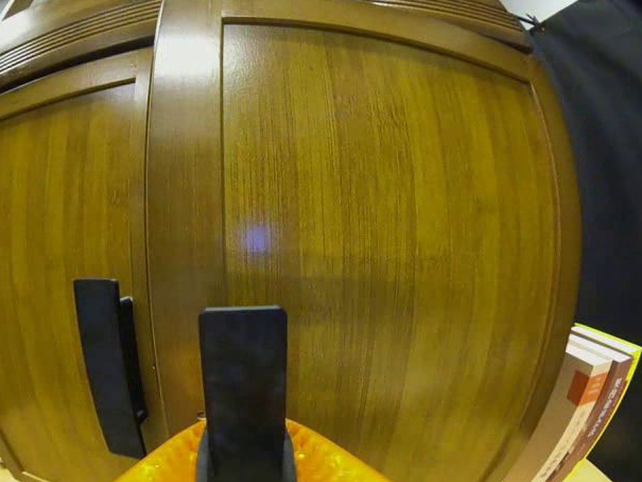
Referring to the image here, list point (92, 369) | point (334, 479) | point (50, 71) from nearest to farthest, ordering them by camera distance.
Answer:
point (334, 479) < point (92, 369) < point (50, 71)

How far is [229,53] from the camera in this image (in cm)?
15.1

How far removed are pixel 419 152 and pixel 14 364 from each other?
1.176 ft

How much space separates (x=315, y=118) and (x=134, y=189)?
4.71 inches

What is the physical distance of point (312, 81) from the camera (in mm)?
163

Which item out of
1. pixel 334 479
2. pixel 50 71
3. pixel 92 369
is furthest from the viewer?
pixel 50 71

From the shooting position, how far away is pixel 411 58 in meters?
0.174

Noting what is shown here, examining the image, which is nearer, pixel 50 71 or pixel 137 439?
pixel 137 439

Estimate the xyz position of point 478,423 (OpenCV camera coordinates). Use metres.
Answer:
(0.128, 0.146, 0.201)

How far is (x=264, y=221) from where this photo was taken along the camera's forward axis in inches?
6.33

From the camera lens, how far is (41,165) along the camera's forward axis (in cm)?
17.9

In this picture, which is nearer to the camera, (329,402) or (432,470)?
(329,402)

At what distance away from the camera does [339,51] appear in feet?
0.543

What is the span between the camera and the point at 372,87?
6.69 inches

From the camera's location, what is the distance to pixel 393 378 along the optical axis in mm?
181

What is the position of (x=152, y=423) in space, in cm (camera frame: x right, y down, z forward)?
(-10.8, 14.1, 17.7)

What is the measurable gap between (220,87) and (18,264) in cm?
21.1

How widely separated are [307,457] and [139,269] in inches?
6.09

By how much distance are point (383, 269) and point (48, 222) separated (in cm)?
22.5

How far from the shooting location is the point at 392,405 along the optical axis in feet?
0.601

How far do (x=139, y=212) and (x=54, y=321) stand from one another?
0.119 meters

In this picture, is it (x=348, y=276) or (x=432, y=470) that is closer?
(x=348, y=276)

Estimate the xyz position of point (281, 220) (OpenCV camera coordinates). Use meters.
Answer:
(-0.019, -0.011, 0.163)
